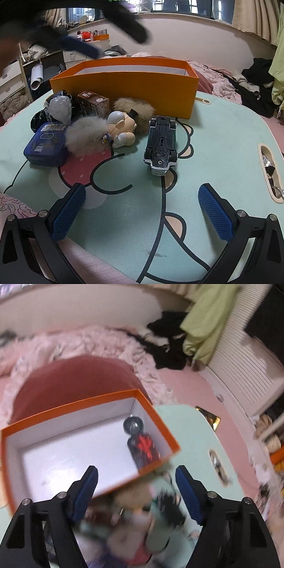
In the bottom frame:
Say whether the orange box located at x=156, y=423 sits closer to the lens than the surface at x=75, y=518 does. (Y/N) N
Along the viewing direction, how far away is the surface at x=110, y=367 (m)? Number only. 0.303
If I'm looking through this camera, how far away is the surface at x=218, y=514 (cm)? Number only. 5.1
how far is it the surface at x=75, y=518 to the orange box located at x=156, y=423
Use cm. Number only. 17.6
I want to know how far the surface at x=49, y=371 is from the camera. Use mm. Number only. 236
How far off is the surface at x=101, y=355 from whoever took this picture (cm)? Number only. 65.8
